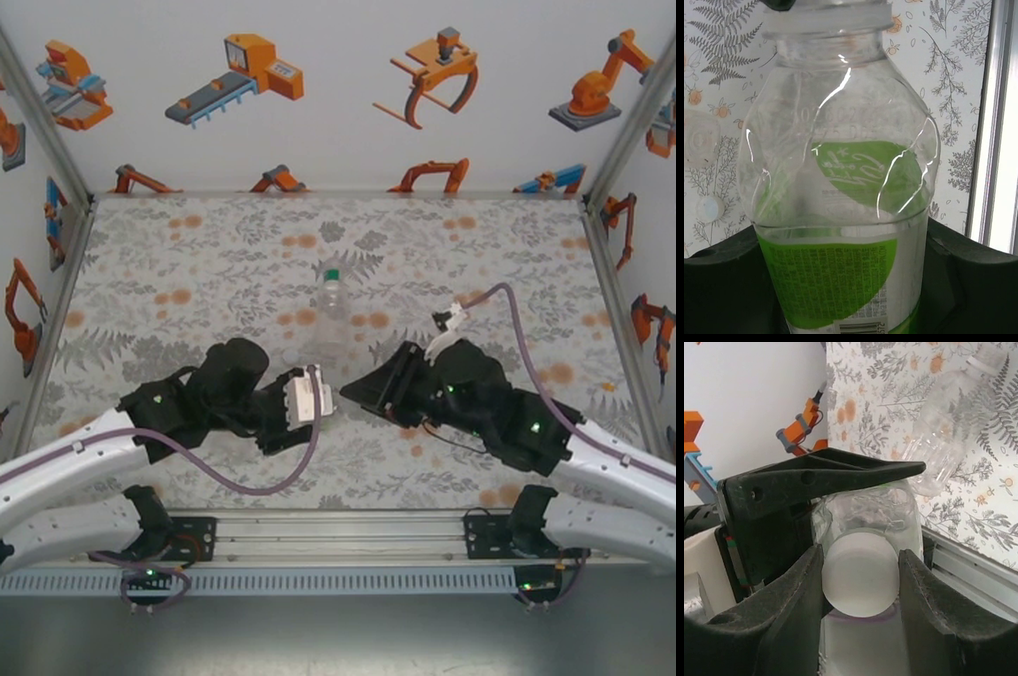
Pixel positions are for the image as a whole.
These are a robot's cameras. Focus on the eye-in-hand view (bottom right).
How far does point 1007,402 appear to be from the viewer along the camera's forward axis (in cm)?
33.4

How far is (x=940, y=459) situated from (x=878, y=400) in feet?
0.55

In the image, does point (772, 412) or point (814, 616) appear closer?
point (814, 616)

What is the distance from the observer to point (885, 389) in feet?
1.71

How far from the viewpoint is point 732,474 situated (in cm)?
72.4

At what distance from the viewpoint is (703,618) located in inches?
5.75

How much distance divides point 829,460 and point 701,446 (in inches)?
20.51

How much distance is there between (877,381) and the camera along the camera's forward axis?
1.760 feet

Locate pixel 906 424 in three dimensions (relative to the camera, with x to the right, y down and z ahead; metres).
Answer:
(0.078, -0.118, 0.484)

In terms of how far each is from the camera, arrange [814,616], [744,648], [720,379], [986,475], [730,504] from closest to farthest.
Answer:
[744,648], [814,616], [730,504], [986,475], [720,379]

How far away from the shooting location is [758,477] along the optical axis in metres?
0.18

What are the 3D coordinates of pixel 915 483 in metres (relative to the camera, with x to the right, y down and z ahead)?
(0.091, -0.035, 0.484)

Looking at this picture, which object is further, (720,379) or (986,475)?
(720,379)

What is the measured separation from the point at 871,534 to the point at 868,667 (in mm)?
646

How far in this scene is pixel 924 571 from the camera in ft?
0.36

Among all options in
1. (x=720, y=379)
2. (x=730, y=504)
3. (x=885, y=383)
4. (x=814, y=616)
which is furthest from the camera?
(x=720, y=379)

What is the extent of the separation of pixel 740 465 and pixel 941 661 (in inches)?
28.22

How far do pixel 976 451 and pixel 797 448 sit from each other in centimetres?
47.9

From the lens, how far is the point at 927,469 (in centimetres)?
45.7

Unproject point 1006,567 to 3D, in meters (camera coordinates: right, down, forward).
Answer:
(0.167, 0.062, 0.364)

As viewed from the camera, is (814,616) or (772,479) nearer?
(814,616)

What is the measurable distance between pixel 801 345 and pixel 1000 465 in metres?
0.54

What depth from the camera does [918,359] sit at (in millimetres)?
444
